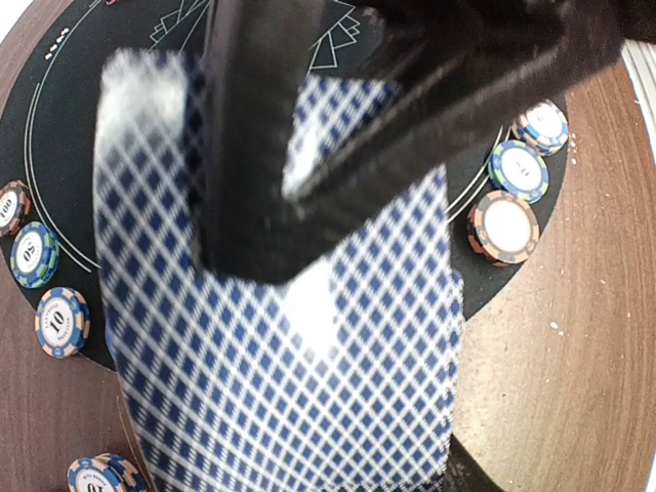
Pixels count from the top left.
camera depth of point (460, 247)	175 millimetres
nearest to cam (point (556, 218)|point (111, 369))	point (111, 369)
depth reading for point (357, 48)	203 millimetres
